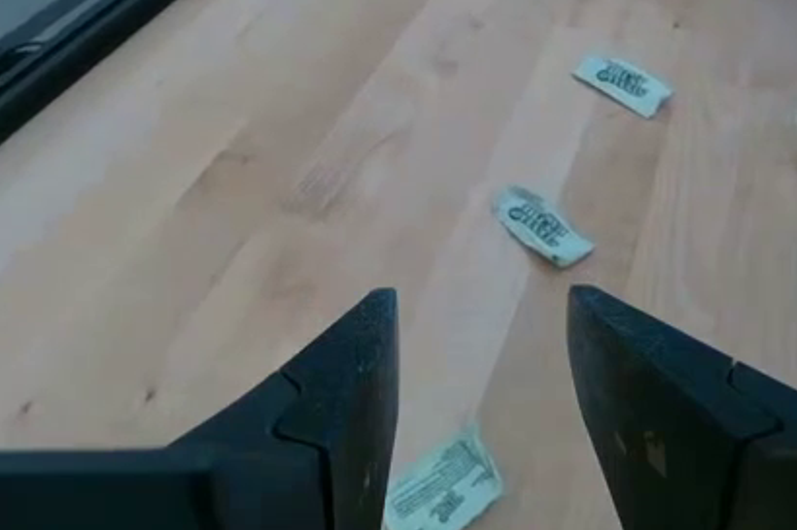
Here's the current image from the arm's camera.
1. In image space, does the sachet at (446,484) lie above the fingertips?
no
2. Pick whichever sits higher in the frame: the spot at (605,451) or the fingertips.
the fingertips
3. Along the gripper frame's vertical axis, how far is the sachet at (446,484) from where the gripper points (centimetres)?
down 14 centimetres
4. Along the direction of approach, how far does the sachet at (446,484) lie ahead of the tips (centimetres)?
11 centimetres
